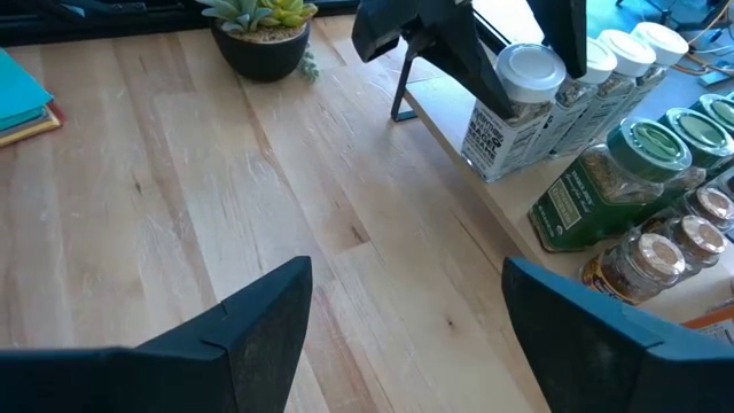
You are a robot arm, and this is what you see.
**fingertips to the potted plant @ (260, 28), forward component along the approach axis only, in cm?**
30.5 centimetres.

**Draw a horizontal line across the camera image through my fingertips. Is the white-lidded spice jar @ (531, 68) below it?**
No.

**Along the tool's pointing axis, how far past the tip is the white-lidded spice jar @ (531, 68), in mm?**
161 millimetres.

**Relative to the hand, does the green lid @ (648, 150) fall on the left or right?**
Right.

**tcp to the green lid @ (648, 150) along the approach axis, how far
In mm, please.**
118 millimetres.

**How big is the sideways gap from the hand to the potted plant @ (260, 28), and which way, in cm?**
12.2 centimetres left.

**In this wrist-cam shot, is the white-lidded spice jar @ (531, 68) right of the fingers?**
Yes.

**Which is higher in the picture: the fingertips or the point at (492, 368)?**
The fingertips.

